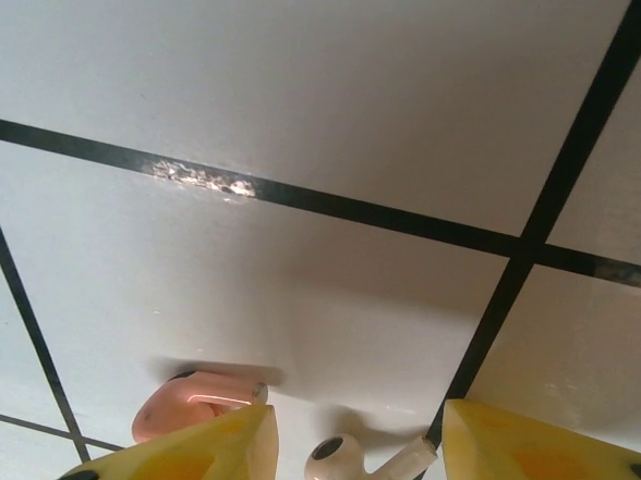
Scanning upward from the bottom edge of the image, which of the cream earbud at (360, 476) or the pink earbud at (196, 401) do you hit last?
the pink earbud
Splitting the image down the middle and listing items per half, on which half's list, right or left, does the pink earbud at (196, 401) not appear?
right
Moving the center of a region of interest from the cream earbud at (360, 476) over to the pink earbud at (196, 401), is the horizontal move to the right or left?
left
